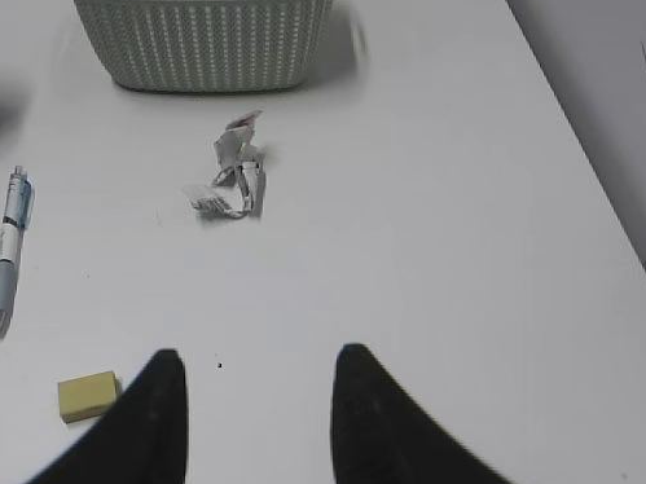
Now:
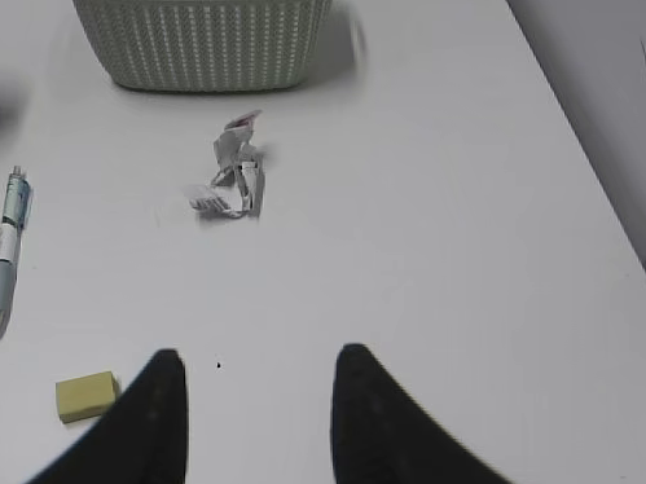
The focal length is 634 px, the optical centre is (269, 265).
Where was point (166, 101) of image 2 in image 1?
[167, 101]
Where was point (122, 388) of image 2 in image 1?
[123, 388]
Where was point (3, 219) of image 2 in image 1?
[4, 219]
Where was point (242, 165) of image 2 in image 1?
[243, 165]
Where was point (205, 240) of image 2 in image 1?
[205, 240]
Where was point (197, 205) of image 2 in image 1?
[198, 205]
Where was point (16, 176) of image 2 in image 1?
[17, 176]
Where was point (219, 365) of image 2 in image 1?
[220, 365]
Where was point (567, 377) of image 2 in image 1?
[567, 377]
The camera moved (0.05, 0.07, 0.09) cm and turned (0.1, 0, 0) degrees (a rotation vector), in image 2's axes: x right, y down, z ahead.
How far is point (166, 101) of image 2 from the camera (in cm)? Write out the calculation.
Match in image 1: (167, 101)
Lens distortion: small
Without the rotation = (167, 101) rotated by (-0.1, 0, 0) degrees = (167, 102)
Shift in x = 167 - 166 = 1 px, too small to triangulate
Estimated depth ≈ 52.6 cm
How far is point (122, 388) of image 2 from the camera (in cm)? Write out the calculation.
Match in image 1: (123, 388)
Lens distortion: small
Without the rotation = (123, 388) rotated by (-0.1, 0, 0) degrees = (123, 389)
Shift in x = 123 - 122 = 1 px, too small to triangulate
Estimated depth ≈ 36.9 cm
